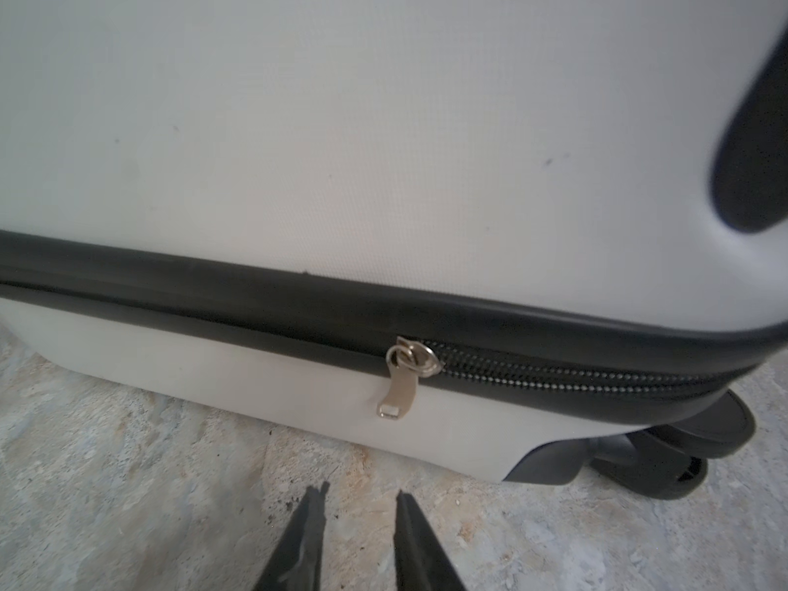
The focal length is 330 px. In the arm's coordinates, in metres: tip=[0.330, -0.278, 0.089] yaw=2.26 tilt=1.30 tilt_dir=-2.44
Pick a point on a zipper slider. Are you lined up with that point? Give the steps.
Zipper slider: pixel (414, 362)
Spot straight below the gripper: (365, 577)
Error right in the picture: about 0.018 m
Error up in the picture: about 0.025 m
Picture right, in the arm's axes = (cos(yaw), sin(yaw)) = (cos(2.26), sin(2.26)) = (-0.636, 0.772)
Picture up, in the arm's axes = (-sin(yaw), cos(yaw)) = (-0.772, -0.636)
Move = error right * picture right + error up * picture up = 0.018 * (-0.636, 0.772) + 0.025 * (-0.772, -0.636) = (-0.031, -0.002) m
Goal = tip + move = (0.330, -0.278) + (-0.031, -0.002) = (0.299, -0.280) m
Length of the move = sqrt((-0.031)^2 + (-0.002)^2) = 0.031 m
Lined up (within 0.02 m)? 0.031 >= 0.02, so no
